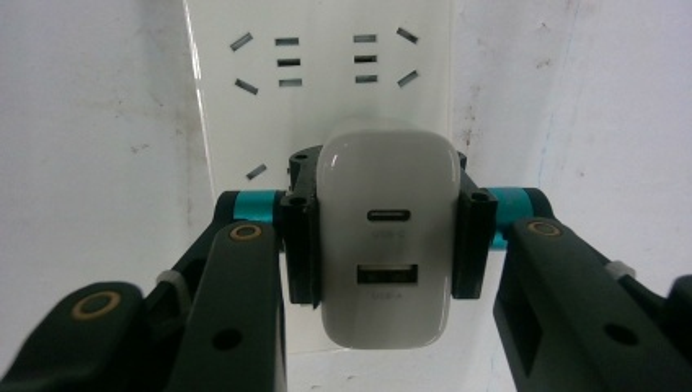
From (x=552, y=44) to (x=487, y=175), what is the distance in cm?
6.2

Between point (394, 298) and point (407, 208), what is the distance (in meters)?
0.022

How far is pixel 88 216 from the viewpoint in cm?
14.8

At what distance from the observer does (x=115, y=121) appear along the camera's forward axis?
0.459 feet

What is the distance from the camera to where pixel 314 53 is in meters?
0.114

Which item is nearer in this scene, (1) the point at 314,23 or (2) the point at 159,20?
(1) the point at 314,23

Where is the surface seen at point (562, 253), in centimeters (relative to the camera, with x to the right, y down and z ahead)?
(3.9, 1.0, 6.3)

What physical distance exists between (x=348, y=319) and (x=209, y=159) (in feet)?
0.236

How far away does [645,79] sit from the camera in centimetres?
16.1

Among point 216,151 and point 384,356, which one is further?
point 384,356

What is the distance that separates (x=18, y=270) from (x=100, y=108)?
0.262ft

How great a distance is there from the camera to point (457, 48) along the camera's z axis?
0.485ft

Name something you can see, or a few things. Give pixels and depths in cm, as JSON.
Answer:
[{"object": "white usb charger", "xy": [387, 245], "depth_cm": 7.9}]

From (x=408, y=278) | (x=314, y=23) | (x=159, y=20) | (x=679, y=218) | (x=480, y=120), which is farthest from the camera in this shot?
(x=679, y=218)

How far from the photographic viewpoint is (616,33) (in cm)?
15.4

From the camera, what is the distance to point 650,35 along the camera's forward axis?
15.6 cm

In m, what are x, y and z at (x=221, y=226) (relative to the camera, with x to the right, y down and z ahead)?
(-0.026, 0.006, 0.074)

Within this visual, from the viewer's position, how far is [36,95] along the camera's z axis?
0.441 ft
